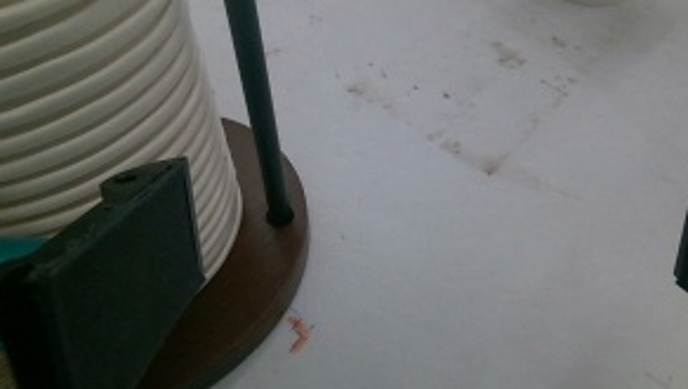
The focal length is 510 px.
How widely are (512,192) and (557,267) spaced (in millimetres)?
33

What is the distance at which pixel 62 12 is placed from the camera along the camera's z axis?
82 millimetres

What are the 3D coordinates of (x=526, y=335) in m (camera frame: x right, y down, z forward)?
(0.054, 0.042, 0.148)

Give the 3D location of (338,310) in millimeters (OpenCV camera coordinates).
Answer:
(-1, 35, 156)

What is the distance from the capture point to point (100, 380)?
6.8 cm

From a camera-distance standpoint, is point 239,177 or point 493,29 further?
point 493,29

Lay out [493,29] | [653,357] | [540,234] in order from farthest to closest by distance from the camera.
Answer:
[493,29], [540,234], [653,357]

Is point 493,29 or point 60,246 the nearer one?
point 60,246

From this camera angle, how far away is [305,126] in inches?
8.17

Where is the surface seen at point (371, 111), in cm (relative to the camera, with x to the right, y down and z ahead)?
(1.2, -3.5, 21.2)

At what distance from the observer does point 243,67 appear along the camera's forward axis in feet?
0.395

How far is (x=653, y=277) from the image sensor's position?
0.521 feet

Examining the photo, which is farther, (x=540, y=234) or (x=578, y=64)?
(x=578, y=64)

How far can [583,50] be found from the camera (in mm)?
238

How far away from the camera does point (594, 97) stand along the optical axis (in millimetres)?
215

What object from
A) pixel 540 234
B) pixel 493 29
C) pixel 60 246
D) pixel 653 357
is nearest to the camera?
pixel 60 246

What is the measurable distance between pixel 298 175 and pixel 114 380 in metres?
0.112

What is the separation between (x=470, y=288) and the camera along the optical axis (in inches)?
6.26

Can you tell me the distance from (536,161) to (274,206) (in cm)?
10.2

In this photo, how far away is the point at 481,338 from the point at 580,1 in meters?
0.209

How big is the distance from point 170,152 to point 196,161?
0.011 m

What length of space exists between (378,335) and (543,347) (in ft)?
0.158

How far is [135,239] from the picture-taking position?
7.4 cm
